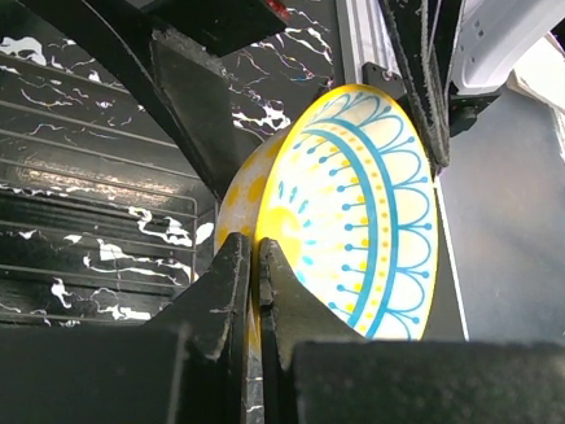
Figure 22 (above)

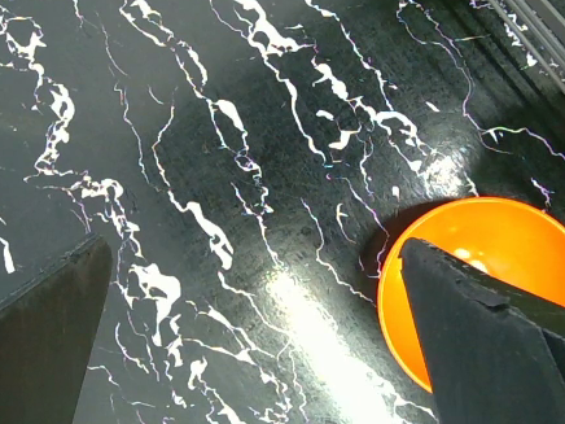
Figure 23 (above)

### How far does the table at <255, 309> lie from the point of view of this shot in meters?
0.346

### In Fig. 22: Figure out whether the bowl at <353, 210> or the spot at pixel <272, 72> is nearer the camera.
bowl at <353, 210>

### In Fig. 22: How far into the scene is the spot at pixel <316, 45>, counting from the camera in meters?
0.637

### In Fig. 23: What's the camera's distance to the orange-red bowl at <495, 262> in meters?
0.312

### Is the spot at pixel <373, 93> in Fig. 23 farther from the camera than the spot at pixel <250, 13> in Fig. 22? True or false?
True.

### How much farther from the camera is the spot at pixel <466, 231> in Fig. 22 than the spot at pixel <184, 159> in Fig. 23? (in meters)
0.329

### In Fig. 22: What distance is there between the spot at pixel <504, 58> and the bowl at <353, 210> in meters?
0.332

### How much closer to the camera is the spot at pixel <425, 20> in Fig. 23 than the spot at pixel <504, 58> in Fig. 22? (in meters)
0.136

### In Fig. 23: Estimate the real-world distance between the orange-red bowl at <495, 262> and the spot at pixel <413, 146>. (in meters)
0.087

